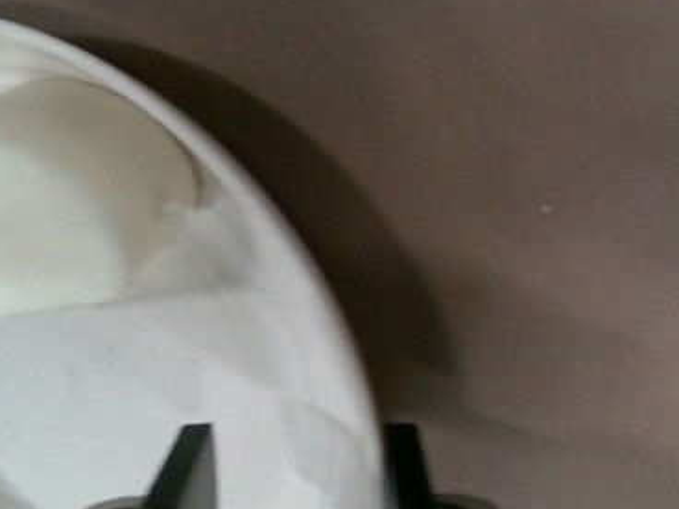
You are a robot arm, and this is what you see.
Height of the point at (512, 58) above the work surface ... 0.0cm
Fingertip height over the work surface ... 2.0cm
